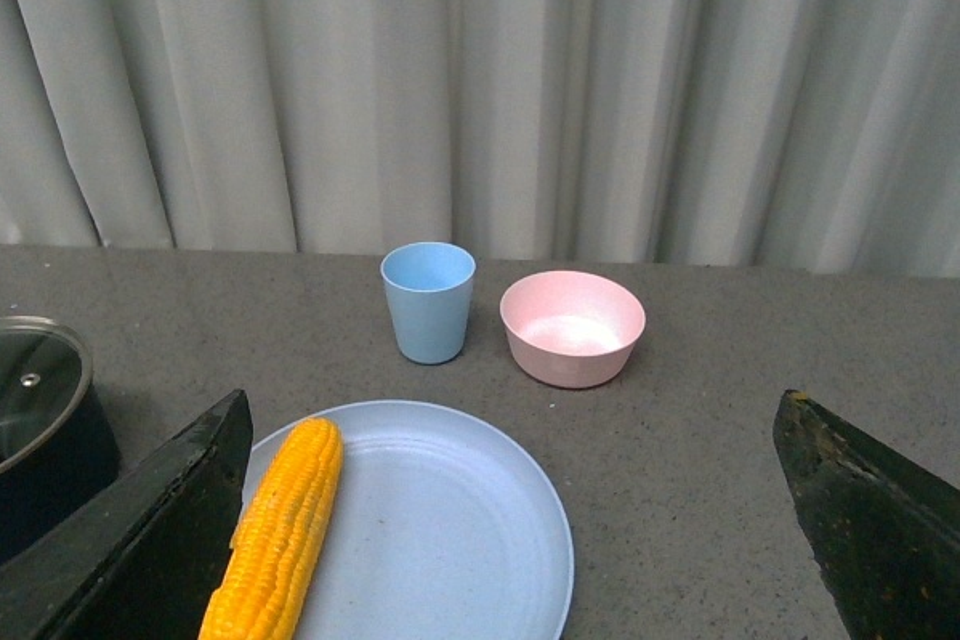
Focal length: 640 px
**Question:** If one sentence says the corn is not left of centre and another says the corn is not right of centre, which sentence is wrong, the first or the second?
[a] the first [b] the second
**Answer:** [a]

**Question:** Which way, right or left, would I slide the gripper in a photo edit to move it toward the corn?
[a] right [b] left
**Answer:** [b]

